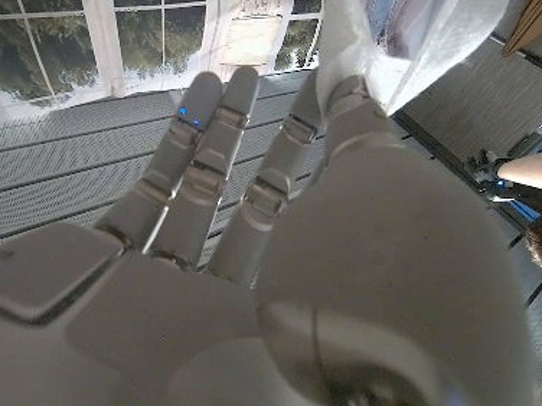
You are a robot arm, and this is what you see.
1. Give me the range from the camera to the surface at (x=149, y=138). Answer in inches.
Roughly 60.9 inches.
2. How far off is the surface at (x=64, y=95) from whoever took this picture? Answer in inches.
Close to 19.9 inches.
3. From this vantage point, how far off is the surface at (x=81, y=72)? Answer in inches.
The surface at (x=81, y=72) sits about 19.2 inches away.
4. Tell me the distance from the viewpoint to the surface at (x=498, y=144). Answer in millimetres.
1883 millimetres.
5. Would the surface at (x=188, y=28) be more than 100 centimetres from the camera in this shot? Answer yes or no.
No.
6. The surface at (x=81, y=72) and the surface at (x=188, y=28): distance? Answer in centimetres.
I get 19.0 centimetres.
